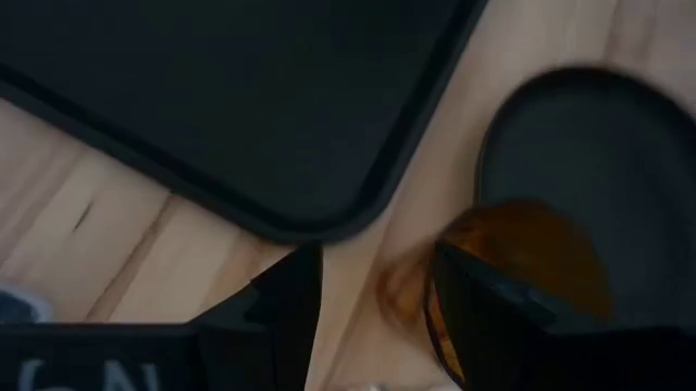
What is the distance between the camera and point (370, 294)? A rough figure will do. 25 cm
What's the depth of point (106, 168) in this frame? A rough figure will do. 23 cm
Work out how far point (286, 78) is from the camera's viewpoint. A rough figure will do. 27 cm
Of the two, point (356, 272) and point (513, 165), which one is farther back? point (513, 165)
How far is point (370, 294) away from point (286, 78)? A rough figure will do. 17 cm
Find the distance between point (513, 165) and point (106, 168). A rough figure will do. 30 cm
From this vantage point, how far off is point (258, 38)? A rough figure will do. 27 cm
